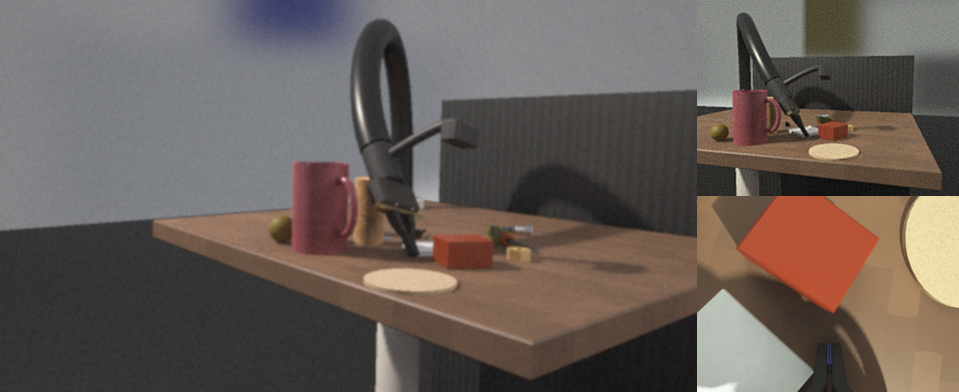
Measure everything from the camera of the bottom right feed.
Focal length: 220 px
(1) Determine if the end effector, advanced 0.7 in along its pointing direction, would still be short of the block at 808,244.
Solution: no
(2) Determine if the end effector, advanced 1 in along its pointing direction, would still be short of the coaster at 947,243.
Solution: yes
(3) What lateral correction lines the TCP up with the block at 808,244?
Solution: Should be 1.1 cm left.
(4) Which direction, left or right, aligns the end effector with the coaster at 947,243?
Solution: That's right.
